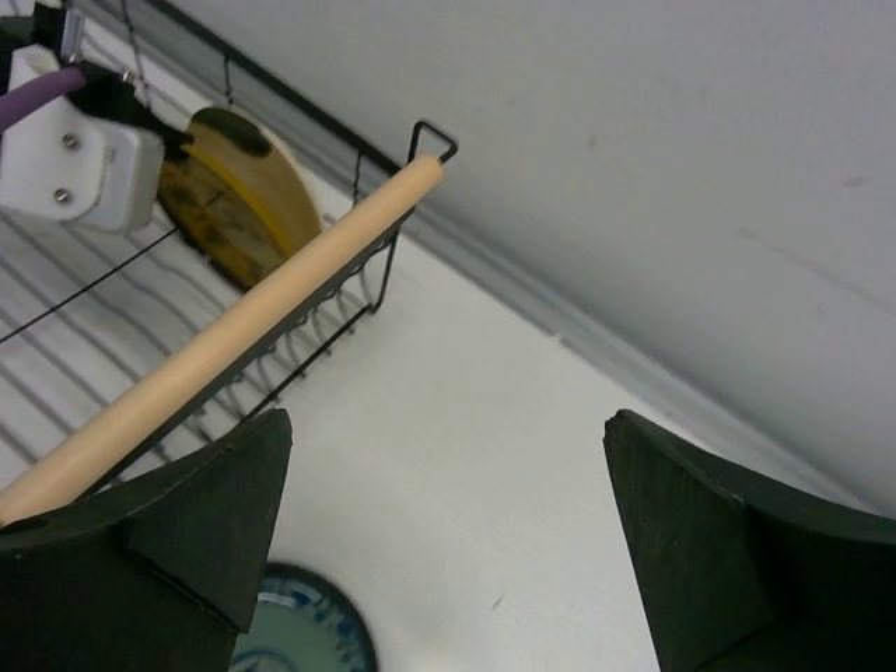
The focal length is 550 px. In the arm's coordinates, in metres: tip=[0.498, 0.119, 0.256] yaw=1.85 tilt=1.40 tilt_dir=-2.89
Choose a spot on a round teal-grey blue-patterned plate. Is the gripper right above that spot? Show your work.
Round teal-grey blue-patterned plate: at (310, 629)
Going straight down, the gripper lands at: (386, 576)
Gap right in the picture ~ -0.047 m
Gap up in the picture ~ -0.033 m
Picture right, in the arm's axes = (cos(yaw), sin(yaw)) = (cos(1.85), sin(1.85)) = (-0.276, 0.961)
Picture up, in the arm's axes = (-sin(yaw), cos(yaw)) = (-0.961, -0.276)
Move = gap right * picture right + gap up * picture up = -0.047 * (-0.276, 0.961) + (-0.033) * (-0.961, -0.276) = (0.045, -0.036) m
Target = tip + move = (0.498, 0.119) + (0.045, -0.036) = (0.543, 0.083) m
Distance to move = sqrt(0.045**2 + (-0.036)**2) = 0.058 m
Lined up (within 0.02 m)? 0.058 >= 0.02, so no
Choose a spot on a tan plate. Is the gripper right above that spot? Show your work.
Tan plate: at (238, 199)
Going straight down, the gripper lands at: (386, 576)
Gap right in the picture ~ -0.129 m
Gap up in the picture ~ 0.239 m
Picture right, in the arm's axes = (cos(yaw), sin(yaw)) = (cos(1.85), sin(1.85)) = (-0.276, 0.961)
Picture up, in the arm's axes = (-sin(yaw), cos(yaw)) = (-0.961, -0.276)
Move = gap right * picture right + gap up * picture up = -0.129 * (-0.276, 0.961) + 0.239 * (-0.961, -0.276) = (-0.194, -0.190) m
Target = tip + move = (0.498, 0.119) + (-0.194, -0.190) = (0.304, -0.071) m
Distance to move = sqrt((-0.194)**2 + (-0.190)**2) = 0.272 m
Lined up (within 0.02 m)? 0.272 >= 0.02, so no
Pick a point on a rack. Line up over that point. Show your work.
Rack: at (98, 307)
Going straight down, the gripper lands at: (386, 576)
Gap right in the picture ~ -0.241 m
Gap up in the picture ~ 0.191 m
Picture right, in the arm's axes = (cos(yaw), sin(yaw)) = (cos(1.85), sin(1.85)) = (-0.276, 0.961)
Picture up, in the arm's axes = (-sin(yaw), cos(yaw)) = (-0.961, -0.276)
Move = gap right * picture right + gap up * picture up = -0.241 * (-0.276, 0.961) + 0.191 * (-0.961, -0.276) = (-0.117, -0.284) m
Target = tip + move = (0.498, 0.119) + (-0.117, -0.284) = (0.381, -0.165) m
Distance to move = sqrt((-0.117)**2 + (-0.284)**2) = 0.307 m
Lined up before moving (within 0.02 m)? 0.307 >= 0.02, so no
